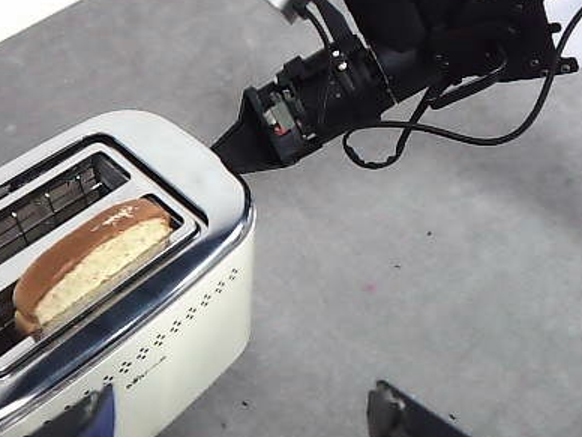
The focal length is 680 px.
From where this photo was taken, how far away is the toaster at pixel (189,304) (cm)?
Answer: 41.6
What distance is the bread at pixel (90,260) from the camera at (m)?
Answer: 0.365
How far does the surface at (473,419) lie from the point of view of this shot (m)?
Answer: 0.549
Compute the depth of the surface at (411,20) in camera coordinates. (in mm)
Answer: 485
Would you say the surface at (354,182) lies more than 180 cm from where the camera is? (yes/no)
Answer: no
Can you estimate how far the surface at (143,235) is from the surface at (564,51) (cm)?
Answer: 29.6
